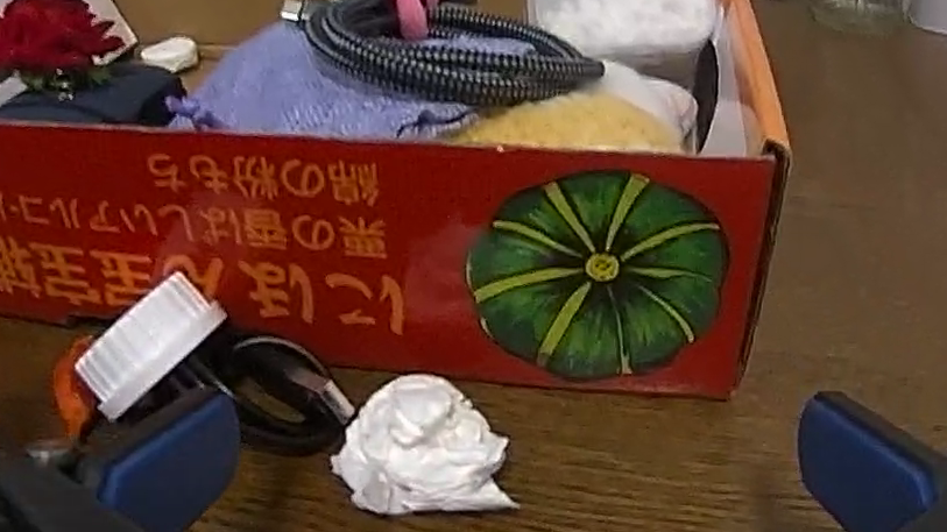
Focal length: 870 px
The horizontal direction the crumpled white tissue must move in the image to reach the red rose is left.
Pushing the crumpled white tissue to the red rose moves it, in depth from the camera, farther
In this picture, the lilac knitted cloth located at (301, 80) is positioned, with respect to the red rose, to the right.
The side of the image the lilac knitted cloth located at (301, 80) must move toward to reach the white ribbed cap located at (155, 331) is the left.
